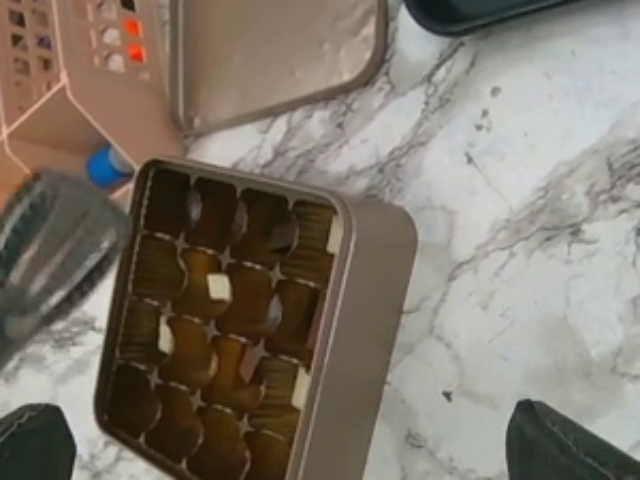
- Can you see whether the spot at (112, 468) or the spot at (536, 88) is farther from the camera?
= spot at (112, 468)
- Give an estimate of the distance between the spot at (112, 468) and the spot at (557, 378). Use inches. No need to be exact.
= 15
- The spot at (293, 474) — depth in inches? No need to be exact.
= 16
